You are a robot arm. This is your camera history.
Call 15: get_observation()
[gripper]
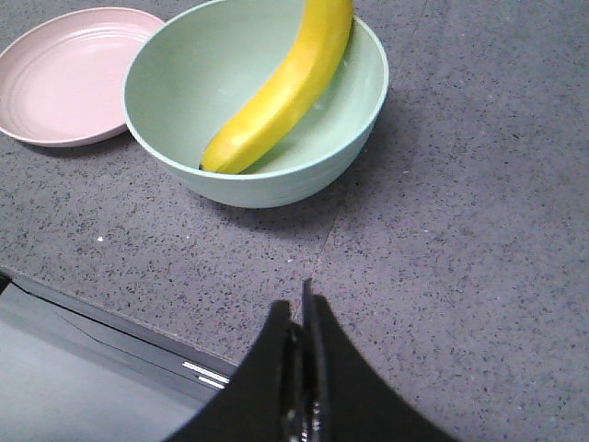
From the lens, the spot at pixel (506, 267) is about 34.3 cm away.
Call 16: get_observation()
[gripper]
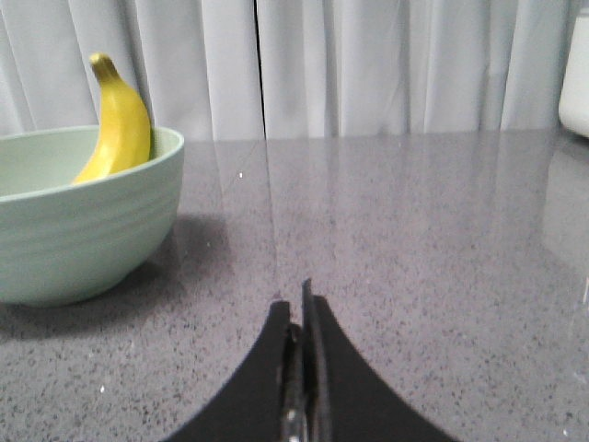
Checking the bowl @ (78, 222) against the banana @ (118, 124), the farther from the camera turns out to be the banana.
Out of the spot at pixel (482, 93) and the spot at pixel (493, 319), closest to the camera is the spot at pixel (493, 319).
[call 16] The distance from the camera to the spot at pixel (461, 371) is 23.8 cm.
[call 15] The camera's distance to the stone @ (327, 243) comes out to 36.3 cm.
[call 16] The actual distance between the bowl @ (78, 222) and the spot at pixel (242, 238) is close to 16.7 cm.
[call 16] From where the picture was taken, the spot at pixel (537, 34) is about 66.2 cm away.
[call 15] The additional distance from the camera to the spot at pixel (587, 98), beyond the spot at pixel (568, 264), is 8.8 cm.
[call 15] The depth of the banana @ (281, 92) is 36.6 cm.
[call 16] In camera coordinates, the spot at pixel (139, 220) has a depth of 28.9 cm.
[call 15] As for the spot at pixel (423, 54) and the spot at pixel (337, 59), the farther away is the spot at pixel (423, 54).
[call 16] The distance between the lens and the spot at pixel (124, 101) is 37.2 cm.
